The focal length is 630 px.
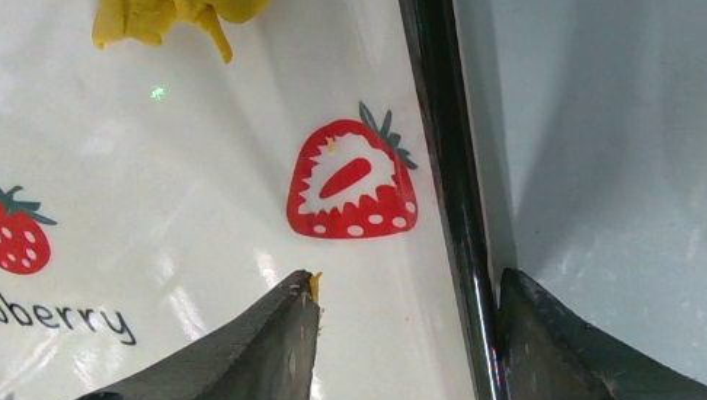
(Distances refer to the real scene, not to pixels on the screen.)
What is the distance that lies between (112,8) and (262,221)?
0.057 m

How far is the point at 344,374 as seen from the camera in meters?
0.178

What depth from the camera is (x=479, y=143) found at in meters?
0.121

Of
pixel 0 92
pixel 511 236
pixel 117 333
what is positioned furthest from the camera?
pixel 117 333

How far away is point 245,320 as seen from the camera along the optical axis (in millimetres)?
111

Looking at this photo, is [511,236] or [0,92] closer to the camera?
[511,236]

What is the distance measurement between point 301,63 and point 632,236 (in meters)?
0.075

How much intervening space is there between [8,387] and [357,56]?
8.60 inches

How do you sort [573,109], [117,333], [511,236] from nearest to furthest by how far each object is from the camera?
[573,109]
[511,236]
[117,333]

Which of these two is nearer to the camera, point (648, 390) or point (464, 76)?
point (648, 390)

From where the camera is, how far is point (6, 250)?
0.195 meters

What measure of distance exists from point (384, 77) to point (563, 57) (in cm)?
3.3

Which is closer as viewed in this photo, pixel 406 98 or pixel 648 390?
pixel 648 390

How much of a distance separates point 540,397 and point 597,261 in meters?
0.043

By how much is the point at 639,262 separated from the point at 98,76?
4.87 inches

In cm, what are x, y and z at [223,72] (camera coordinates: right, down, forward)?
(-2.6, -2.6, 13.0)

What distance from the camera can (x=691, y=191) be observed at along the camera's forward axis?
0.114m

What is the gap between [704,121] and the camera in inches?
4.14

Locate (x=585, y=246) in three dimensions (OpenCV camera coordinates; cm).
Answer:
(5.0, 1.0, 12.9)

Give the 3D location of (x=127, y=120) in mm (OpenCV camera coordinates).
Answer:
(-51, -18, 147)

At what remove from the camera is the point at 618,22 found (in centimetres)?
10.0

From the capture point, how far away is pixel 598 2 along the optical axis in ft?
0.326

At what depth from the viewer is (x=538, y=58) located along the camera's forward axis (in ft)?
0.353
